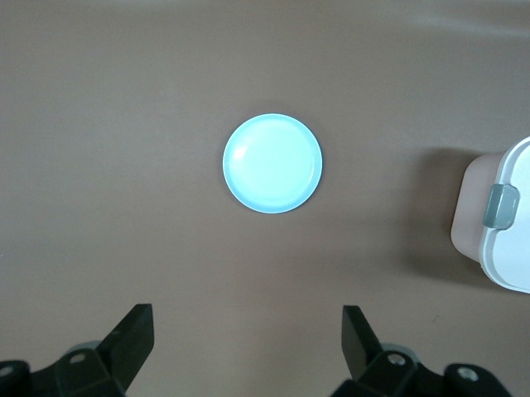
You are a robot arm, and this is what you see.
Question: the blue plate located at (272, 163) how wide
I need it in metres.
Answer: 0.188 metres

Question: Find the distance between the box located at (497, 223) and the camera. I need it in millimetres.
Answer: 463 millimetres

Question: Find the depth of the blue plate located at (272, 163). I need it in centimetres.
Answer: 61.6 centimetres

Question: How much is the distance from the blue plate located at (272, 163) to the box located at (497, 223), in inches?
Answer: 14.8 inches

